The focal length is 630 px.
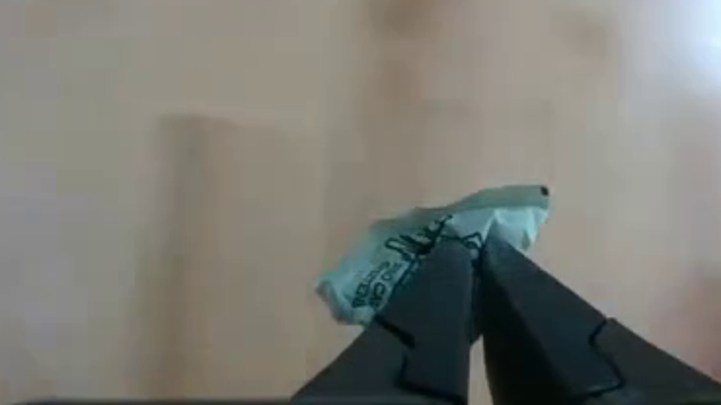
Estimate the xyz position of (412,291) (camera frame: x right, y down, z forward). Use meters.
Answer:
(0.007, 0.012, 0.085)

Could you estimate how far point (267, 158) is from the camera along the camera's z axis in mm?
159

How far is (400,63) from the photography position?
175 millimetres

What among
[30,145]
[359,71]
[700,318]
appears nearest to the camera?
[30,145]

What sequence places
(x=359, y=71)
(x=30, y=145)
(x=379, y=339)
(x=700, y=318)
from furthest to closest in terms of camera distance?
(x=700, y=318) > (x=359, y=71) > (x=30, y=145) > (x=379, y=339)

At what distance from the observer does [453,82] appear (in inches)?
7.02

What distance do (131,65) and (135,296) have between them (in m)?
0.054

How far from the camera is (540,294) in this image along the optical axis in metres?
0.082

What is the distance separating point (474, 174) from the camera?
0.175 metres

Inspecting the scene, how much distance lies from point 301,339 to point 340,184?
0.039 metres

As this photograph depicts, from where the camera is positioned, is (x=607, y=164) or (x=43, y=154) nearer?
(x=43, y=154)

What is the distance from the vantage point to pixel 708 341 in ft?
0.625

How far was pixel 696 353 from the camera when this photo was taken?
188 mm

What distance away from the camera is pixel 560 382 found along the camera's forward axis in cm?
6.3

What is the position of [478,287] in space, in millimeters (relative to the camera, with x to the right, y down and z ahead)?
(18, 12, 93)

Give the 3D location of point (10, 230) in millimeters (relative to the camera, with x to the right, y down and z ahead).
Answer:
(-73, 6, 141)

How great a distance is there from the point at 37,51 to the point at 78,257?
0.047 m

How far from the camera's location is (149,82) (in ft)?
0.505

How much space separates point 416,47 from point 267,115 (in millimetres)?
47

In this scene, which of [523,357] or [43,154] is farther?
[43,154]

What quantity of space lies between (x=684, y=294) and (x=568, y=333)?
144mm

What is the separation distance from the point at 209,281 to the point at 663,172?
142 millimetres

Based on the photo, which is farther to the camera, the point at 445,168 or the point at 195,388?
the point at 445,168
